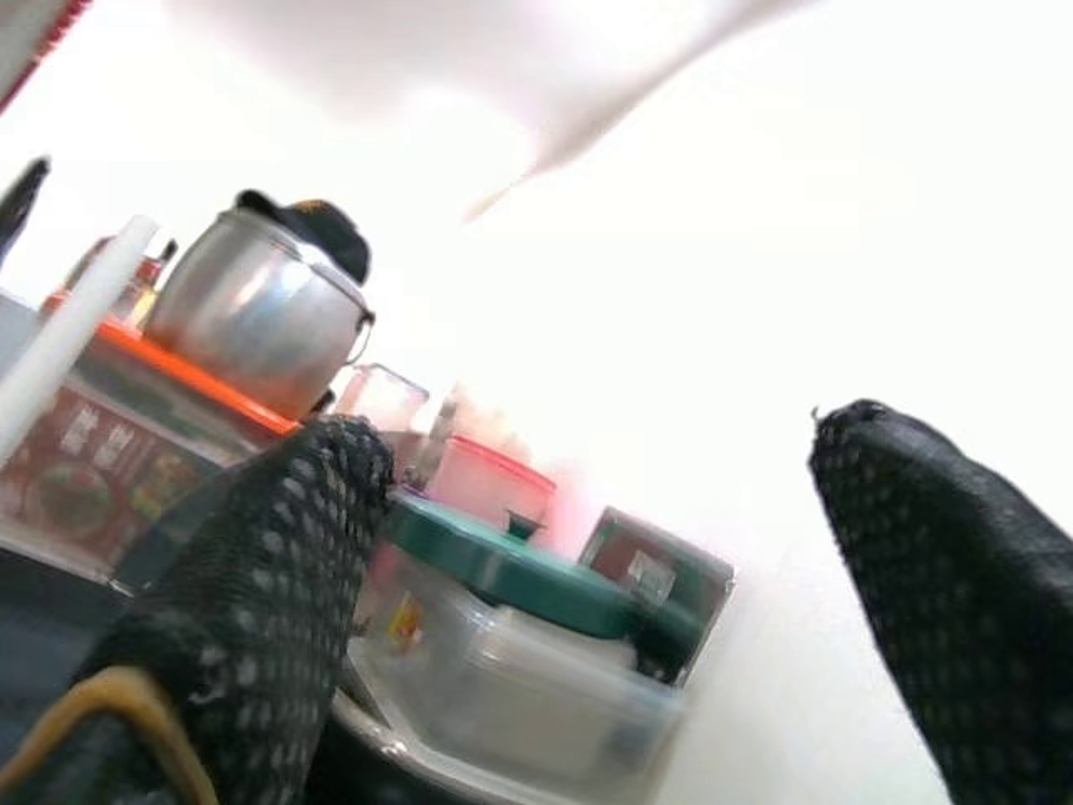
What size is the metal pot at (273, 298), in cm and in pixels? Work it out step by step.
Physical size ~ 21.3 cm
Edge pixels: (226, 381), (305, 243)
Size in the image = sqrt((305 - 226)**2 + (381 - 243)**2) = 159 px
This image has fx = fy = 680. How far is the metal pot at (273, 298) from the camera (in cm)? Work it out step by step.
Depth = focal length * physical size / size in the image = 680 * 21.3 / 159 = 91.1 cm
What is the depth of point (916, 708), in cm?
7.5
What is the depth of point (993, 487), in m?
0.070
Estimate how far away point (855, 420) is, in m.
0.089
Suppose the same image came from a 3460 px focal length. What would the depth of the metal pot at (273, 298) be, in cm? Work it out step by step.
Depth = focal length * physical size / size in the image = 3460 * 21.3 / 159 = 463.5 cm
